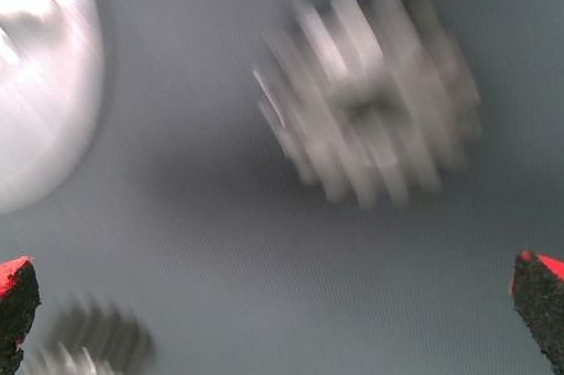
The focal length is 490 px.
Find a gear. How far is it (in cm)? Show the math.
Pixel: (370, 102)
Endpoints: (279, 141), (458, 51)
Size in pixels = sqrt((458 - 279)**2 + (141 - 51)**2) = 200 px
True size ~ 4.9 cm
Depth = focal length * true size / size in pixels = 490 * 4.9 / 200 = 12.0 cm
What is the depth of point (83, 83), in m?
0.128
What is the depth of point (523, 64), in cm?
11.2
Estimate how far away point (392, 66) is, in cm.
11.4
